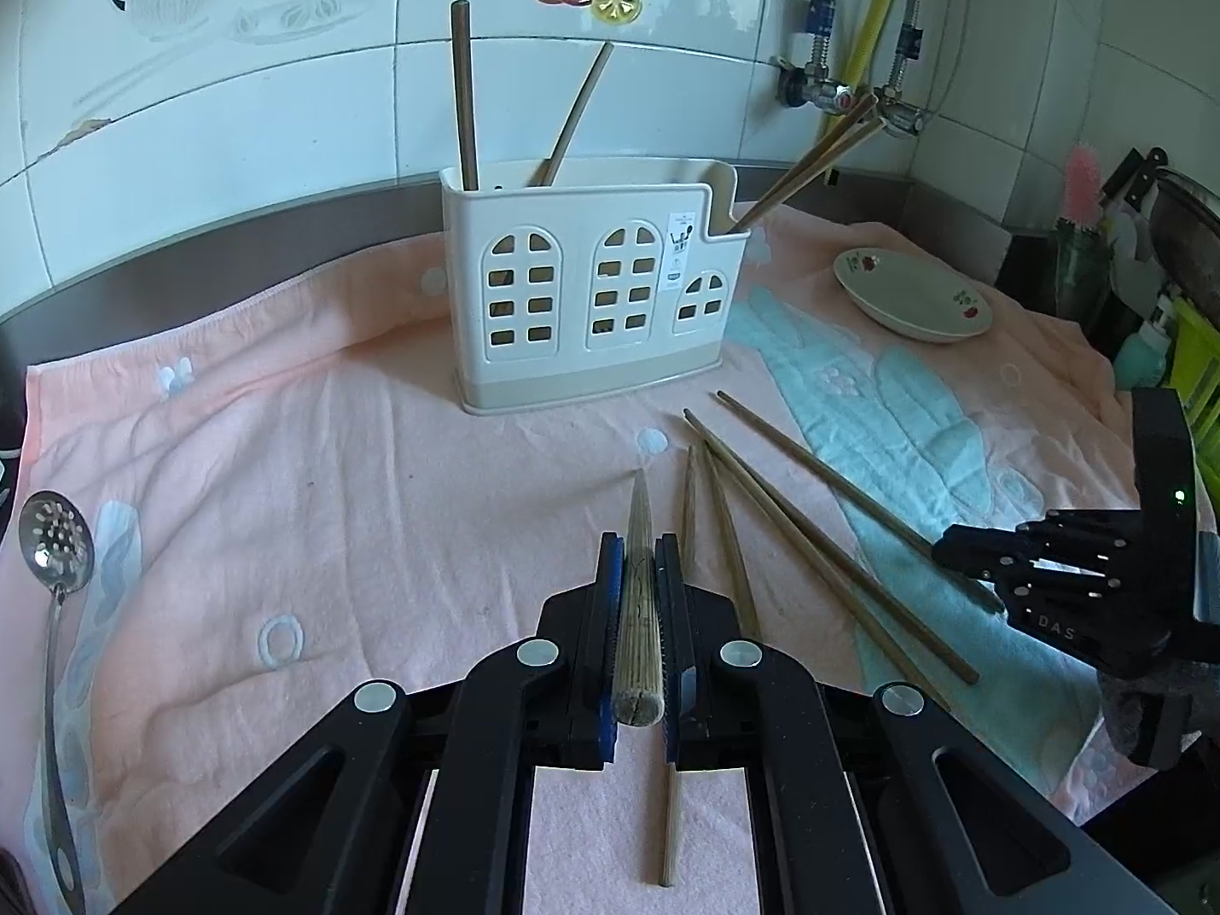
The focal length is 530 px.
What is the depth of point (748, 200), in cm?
49.3
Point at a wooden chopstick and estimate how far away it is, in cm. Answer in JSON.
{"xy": [741, 410], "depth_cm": 35.1}
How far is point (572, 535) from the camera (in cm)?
25.9
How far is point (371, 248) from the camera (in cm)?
33.9
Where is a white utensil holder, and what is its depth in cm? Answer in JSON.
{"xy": [594, 282], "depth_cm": 29.3}
